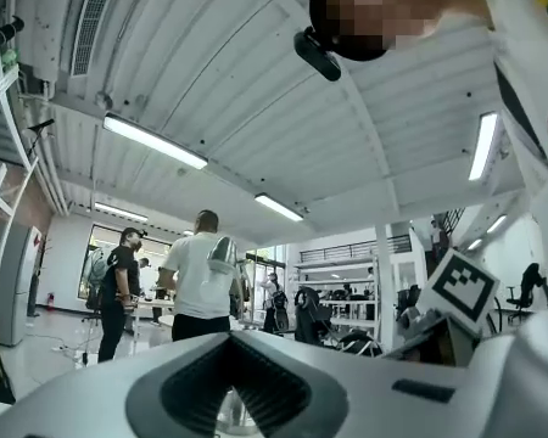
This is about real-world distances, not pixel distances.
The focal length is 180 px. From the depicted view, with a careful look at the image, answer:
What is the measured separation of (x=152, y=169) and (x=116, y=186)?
114.0cm

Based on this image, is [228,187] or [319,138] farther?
[228,187]

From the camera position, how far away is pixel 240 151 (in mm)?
2465

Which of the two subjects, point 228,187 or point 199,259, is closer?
point 199,259

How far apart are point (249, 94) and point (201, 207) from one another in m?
2.81

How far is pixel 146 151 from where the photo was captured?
219.6 cm

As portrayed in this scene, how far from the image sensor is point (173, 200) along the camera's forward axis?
3525 mm

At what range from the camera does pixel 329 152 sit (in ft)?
8.36

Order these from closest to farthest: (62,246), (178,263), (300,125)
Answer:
(178,263) → (300,125) → (62,246)

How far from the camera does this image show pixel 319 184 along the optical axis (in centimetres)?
327.1

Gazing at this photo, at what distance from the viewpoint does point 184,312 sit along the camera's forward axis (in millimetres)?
948

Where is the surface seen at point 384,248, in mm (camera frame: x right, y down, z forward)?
(2397, 587, 3832)

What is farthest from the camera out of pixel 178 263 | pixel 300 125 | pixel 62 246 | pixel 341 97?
pixel 62 246

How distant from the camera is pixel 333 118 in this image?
2.04 meters

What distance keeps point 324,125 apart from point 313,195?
1.60 metres

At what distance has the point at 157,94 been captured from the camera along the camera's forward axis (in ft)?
4.93

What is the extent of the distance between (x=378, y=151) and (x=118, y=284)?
323.2cm

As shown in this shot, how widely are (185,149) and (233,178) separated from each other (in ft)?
3.46

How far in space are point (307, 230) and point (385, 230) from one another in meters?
1.85

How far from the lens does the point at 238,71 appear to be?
4.816 feet

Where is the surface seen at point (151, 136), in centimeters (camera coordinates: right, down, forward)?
(-119.0, -88.3, 154.5)

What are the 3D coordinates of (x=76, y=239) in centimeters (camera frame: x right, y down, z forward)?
(-488.4, 36.8, 294.7)

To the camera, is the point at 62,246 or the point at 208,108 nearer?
the point at 208,108
